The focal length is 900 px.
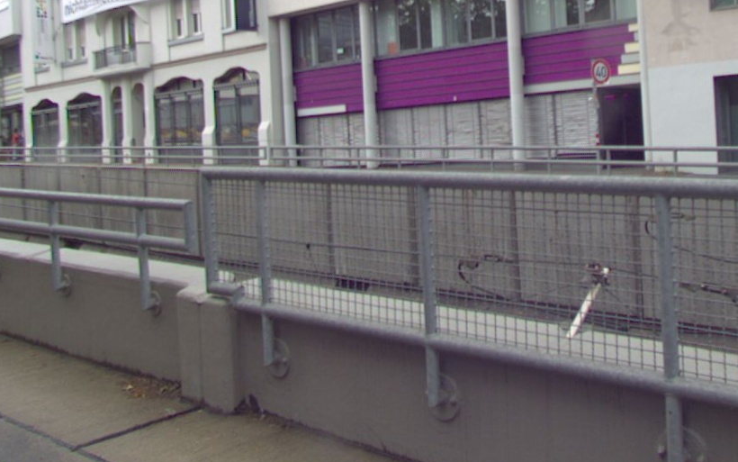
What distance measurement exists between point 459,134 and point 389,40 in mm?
4771

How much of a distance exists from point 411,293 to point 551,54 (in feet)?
46.1

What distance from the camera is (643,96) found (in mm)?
27800

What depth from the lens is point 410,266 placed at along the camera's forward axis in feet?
47.8

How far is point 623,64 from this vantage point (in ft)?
81.4

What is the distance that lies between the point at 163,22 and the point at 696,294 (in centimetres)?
3243

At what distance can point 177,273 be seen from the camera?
63.7 ft

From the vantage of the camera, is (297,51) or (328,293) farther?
(297,51)

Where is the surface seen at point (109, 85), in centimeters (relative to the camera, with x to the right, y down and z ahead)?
(-1216, -670, 4276)

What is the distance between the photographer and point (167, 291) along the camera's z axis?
19.7 m

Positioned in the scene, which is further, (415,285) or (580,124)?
(580,124)

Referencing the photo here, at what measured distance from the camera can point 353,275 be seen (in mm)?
15510

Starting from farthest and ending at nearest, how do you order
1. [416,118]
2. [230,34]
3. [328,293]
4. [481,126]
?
1. [230,34]
2. [416,118]
3. [481,126]
4. [328,293]

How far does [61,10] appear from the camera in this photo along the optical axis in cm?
4542

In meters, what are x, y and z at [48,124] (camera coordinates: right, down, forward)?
(-16.62, -5.46, 47.73)

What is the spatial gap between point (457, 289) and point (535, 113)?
14.6 metres

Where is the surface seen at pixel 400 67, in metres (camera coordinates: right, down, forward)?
(1.12, -5.48, 30.79)

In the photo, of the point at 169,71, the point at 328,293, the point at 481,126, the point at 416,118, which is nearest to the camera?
the point at 328,293

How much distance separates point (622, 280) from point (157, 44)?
31810 mm

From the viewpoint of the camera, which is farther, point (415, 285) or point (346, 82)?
point (346, 82)

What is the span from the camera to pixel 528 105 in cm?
2735

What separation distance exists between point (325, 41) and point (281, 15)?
2.83m

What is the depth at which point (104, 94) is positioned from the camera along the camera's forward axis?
42.8 metres
